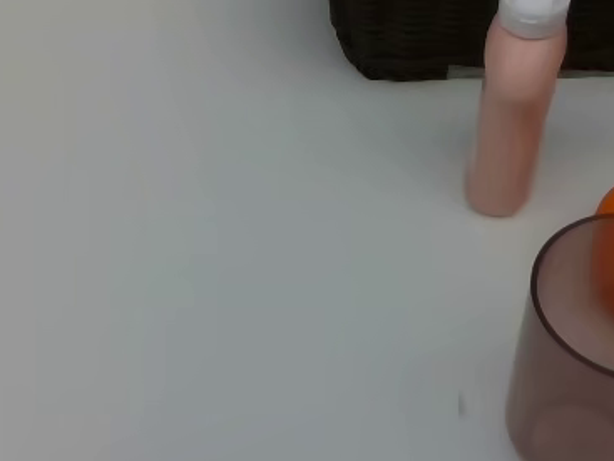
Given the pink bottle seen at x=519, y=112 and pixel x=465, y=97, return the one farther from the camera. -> pixel x=465, y=97
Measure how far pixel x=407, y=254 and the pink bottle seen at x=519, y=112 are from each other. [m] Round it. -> 0.08 meters
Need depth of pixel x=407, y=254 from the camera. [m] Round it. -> 0.47 meters
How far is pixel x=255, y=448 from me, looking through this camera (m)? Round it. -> 0.41 meters
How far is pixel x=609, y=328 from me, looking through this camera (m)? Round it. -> 0.38 meters
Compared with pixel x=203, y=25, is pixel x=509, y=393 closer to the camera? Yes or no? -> yes
